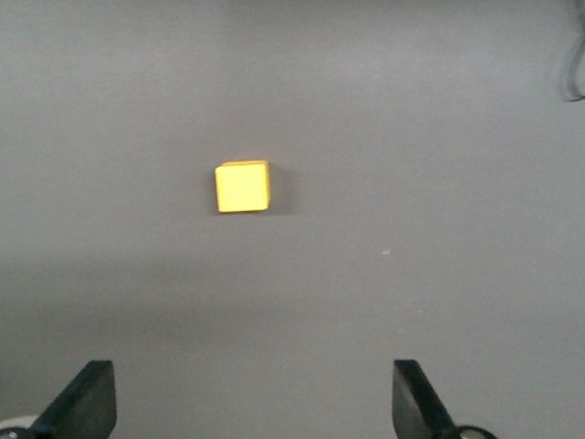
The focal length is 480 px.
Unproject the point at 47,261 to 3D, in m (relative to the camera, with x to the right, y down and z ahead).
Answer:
(-0.307, 0.053, 0.581)

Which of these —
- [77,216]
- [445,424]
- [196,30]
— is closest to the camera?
[445,424]

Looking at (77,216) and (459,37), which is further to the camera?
(77,216)

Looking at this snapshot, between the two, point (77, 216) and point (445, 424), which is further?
point (77, 216)

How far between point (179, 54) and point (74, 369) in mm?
422

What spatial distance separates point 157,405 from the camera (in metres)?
0.618

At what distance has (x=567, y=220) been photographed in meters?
0.569

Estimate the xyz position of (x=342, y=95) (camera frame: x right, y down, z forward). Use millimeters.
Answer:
(57, -142, 541)

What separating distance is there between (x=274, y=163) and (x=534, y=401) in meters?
0.447

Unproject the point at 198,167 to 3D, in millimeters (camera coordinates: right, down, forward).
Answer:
(-112, -62, 558)

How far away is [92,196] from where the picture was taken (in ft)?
1.853

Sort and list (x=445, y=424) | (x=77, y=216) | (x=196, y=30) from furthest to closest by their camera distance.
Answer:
1. (x=77, y=216)
2. (x=196, y=30)
3. (x=445, y=424)

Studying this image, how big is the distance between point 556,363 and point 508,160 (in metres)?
0.267

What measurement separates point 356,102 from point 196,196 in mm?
217

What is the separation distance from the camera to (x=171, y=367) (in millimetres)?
608

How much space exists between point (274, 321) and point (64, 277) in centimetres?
26.9

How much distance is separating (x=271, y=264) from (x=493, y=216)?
0.886ft

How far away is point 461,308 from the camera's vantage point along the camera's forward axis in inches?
23.29

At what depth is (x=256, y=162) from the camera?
536 mm

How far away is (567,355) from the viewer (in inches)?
23.74

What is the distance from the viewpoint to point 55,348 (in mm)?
603

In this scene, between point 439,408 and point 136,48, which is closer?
point 439,408

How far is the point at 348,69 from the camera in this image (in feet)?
1.757
